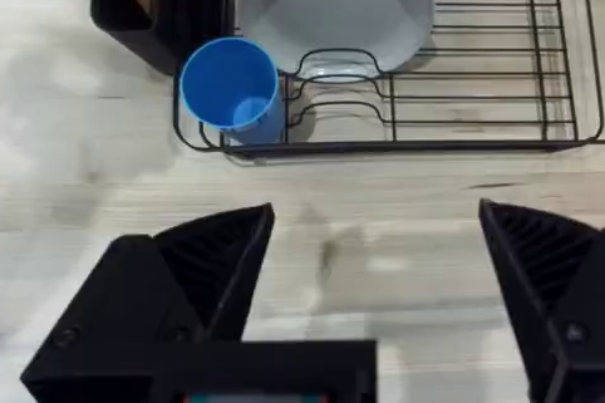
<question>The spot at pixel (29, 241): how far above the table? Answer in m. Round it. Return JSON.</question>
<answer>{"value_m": 0.00}</answer>
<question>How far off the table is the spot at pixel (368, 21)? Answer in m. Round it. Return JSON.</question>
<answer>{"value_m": 0.07}</answer>
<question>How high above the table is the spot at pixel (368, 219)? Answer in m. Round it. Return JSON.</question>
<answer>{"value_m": 0.00}</answer>
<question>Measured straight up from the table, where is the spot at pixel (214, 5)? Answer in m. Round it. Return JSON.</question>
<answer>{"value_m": 0.03}</answer>
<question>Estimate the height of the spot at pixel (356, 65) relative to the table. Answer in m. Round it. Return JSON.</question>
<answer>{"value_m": 0.02}</answer>
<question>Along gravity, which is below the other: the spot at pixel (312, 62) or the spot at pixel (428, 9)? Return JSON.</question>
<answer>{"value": "spot at pixel (312, 62)"}</answer>
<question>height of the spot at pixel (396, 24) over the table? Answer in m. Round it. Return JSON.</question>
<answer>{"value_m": 0.06}</answer>
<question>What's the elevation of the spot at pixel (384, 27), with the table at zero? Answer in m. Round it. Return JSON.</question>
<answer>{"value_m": 0.06}</answer>
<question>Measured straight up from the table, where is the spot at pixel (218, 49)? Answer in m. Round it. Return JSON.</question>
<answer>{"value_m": 0.11}</answer>
